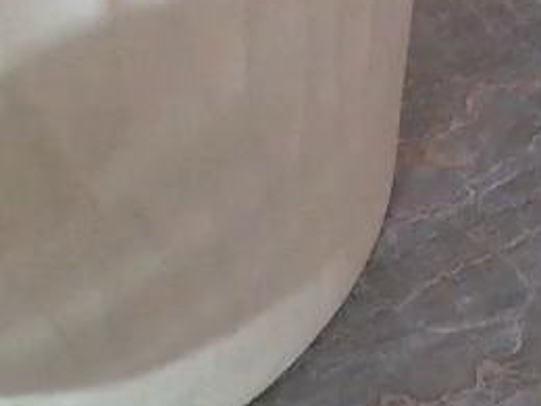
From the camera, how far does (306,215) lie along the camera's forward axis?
15.4cm

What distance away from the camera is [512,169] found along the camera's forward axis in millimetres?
220

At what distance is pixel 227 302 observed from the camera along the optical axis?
15.2cm

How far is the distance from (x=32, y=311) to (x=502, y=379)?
0.344 ft

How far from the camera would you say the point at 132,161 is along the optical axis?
4.56 inches

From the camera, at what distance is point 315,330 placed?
0.183m

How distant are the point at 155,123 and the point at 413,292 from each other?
0.331ft

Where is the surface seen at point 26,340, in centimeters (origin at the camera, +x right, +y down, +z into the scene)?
(-3.8, 2.2, 12.8)

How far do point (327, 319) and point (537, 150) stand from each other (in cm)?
8.2

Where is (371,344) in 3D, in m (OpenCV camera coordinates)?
(0.024, 0.033, 0.187)

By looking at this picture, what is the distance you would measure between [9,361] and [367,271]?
97 mm

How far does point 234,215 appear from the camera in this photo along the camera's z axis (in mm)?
138

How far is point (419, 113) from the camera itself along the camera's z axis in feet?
0.782

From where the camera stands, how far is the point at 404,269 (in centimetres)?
20.0

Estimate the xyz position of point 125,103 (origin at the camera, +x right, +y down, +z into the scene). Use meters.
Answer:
(-0.019, -0.013, 0.109)

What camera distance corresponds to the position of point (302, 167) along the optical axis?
0.144 meters

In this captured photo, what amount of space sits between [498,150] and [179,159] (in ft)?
0.423

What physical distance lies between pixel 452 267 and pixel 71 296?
4.13 inches
